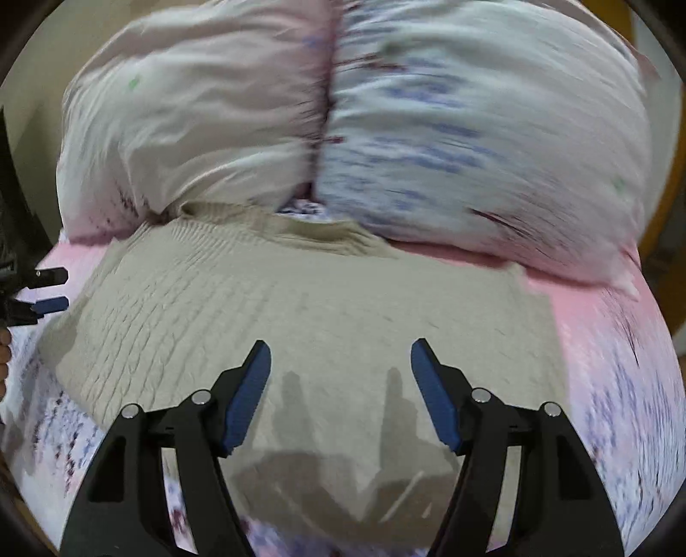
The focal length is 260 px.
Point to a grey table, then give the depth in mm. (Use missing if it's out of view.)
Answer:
missing
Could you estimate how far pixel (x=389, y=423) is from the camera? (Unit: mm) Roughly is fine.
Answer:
128
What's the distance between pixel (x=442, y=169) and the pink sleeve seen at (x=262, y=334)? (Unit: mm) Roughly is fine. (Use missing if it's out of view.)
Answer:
missing
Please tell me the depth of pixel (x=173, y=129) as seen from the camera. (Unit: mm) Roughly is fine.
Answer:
183
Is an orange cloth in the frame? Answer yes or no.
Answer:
no
